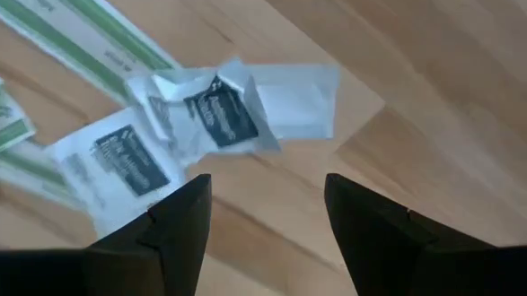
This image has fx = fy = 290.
Input: If I tell you to grab whichever is farther left in the image, which do you take, the green strip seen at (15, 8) or the white packet seen at (120, 169)?
A) the green strip
B) the white packet
Output: A)
Input: Drawing a vertical divider line midway between the white packet seen at (120, 169) and the green strip, which side of it is the white packet seen at (120, 169) on, left or right?
A) left
B) right
Output: B)
Input: Measuring in pixels up from the bottom edge of the photo, is the white packet seen at (120, 169) at a lesser height than the green strip?
A) yes
B) no
Output: A)
Input: If this photo were flipped upside down, would the green strip appear below the white packet seen at (120, 169)?
A) yes
B) no
Output: A)
